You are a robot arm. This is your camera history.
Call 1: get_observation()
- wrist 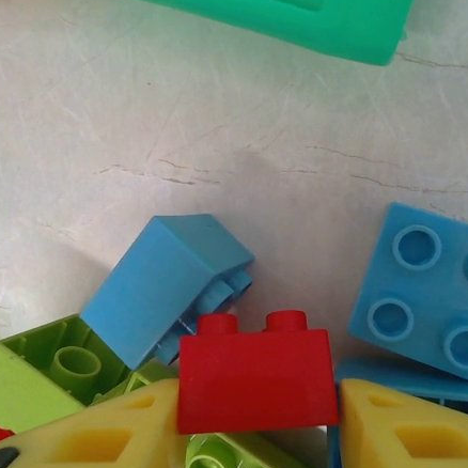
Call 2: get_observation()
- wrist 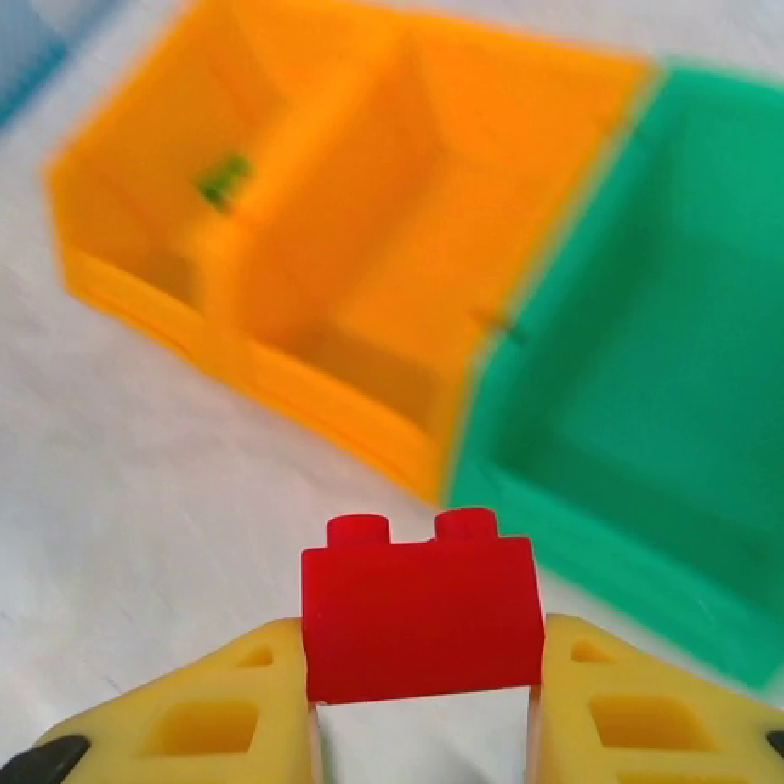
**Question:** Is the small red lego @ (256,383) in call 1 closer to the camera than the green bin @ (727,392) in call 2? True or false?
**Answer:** True.

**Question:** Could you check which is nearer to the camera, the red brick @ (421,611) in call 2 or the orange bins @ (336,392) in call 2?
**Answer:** red brick

